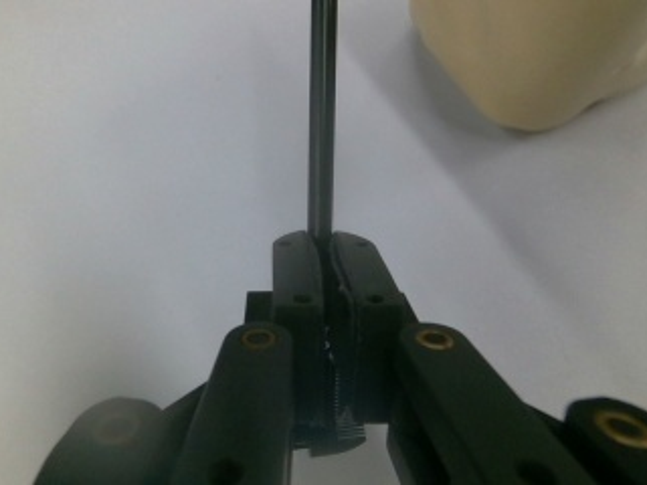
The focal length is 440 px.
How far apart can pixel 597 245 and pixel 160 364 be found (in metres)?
0.17

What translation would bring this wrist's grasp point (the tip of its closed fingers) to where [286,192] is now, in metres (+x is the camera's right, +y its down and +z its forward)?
(-0.013, -0.027, 0.068)

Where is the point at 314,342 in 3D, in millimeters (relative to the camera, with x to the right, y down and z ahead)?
(-2, 17, 77)

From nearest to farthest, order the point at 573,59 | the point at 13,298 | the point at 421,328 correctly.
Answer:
the point at 421,328
the point at 573,59
the point at 13,298

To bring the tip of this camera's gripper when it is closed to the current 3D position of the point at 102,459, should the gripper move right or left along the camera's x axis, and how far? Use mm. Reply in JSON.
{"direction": "left", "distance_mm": 24}

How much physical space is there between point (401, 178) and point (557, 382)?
0.291 ft

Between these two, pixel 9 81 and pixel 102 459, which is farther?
pixel 9 81

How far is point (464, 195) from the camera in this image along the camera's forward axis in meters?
0.17

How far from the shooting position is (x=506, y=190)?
172 millimetres

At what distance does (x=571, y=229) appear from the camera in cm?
16.6

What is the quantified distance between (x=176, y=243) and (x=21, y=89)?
0.423ft

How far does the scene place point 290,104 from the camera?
193 millimetres

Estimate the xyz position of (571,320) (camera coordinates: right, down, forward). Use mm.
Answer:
(83, 26, 157)

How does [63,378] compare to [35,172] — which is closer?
[63,378]

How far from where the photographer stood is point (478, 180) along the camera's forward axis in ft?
0.57

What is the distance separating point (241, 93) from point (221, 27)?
41mm

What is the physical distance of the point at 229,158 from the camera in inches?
7.41

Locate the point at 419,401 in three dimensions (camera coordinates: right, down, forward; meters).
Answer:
(0.014, 0.023, 0.065)

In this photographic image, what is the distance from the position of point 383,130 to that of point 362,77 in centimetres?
2.8

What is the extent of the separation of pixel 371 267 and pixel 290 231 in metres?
0.09

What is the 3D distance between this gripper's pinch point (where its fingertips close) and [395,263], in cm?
6.3

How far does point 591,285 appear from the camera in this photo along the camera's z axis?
15.9 cm

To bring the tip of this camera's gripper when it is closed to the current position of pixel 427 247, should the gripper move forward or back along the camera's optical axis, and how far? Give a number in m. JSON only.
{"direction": "forward", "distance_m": 0.056}

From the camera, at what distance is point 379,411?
0.08 metres

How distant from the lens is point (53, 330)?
0.17m

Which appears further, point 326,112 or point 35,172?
point 35,172

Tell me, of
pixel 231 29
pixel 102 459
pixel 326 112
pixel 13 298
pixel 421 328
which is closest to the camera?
pixel 102 459
